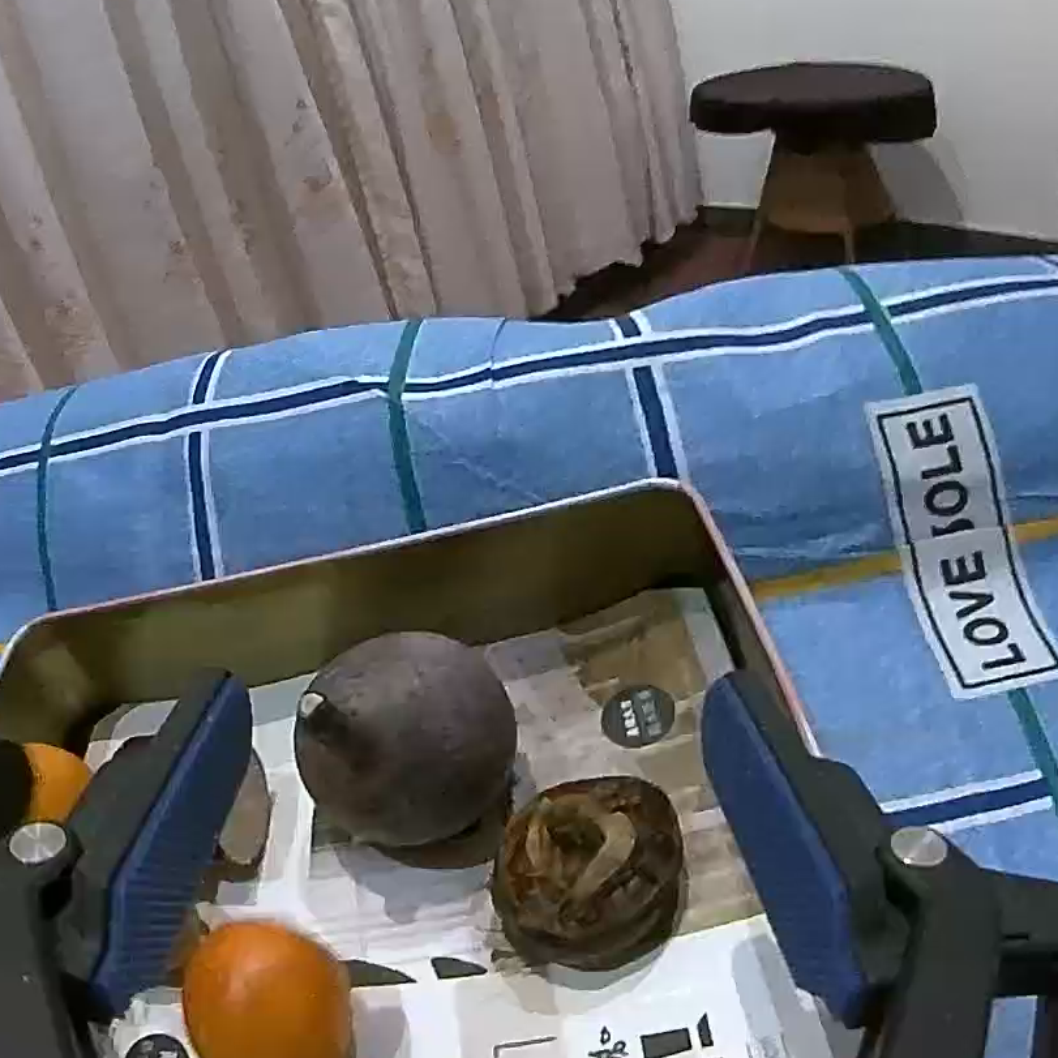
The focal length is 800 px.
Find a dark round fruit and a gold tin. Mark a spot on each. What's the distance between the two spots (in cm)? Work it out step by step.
Dark round fruit: pixel (406, 736), depth ≈ 15.4 cm
Gold tin: pixel (360, 579), depth ≈ 20.8 cm
Gap across the image ≈ 2.9 cm
Depth gap = 20.8 - 15.4 = 5.4 cm
Distance = √(gap across the image² + depth gap²) = √(2.9² + 5.4²) = 6.1 cm
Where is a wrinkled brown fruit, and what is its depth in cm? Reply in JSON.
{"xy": [589, 866], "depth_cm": 13.9}
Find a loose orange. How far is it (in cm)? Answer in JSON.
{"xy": [269, 1010], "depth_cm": 11.3}
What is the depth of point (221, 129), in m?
1.178
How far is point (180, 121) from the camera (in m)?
1.098
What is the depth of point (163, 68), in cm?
105.0
